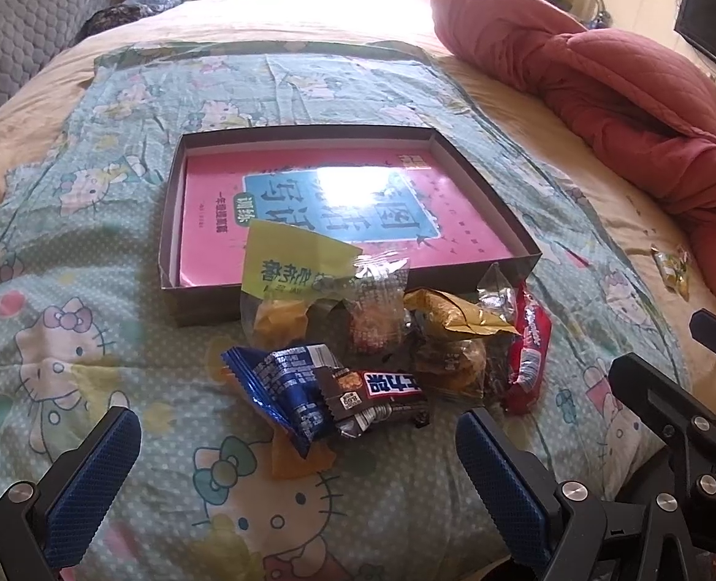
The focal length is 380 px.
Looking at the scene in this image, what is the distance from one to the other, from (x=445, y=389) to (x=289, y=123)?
1.238 feet

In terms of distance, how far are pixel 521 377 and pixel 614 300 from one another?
0.707ft

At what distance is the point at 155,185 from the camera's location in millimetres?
327

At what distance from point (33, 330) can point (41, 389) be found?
0.166 ft

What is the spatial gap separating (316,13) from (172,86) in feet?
2.373

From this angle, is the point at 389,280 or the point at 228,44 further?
the point at 228,44

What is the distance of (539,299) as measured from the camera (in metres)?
0.314

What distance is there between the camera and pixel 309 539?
164 mm

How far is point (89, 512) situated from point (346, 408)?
0.426 feet

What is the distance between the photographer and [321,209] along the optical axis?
1.096ft

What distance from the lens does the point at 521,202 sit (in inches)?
16.94

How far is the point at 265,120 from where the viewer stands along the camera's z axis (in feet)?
1.448

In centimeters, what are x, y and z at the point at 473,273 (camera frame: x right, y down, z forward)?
(9.1, -1.4, 28.7)

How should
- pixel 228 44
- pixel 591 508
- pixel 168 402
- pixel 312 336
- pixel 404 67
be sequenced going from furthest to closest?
pixel 404 67 → pixel 228 44 → pixel 312 336 → pixel 168 402 → pixel 591 508

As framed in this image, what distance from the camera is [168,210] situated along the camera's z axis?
10.61 inches

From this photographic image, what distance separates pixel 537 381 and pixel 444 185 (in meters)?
0.243

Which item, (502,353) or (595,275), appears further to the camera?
(595,275)

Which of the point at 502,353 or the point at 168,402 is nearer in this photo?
the point at 168,402

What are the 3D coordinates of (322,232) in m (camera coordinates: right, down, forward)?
(-0.030, -0.049, 0.315)

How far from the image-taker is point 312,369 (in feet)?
0.618

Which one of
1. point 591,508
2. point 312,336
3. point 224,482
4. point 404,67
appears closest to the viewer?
point 591,508

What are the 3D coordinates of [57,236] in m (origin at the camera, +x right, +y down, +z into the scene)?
(-0.262, -0.052, 0.255)

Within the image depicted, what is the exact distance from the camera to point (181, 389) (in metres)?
0.202
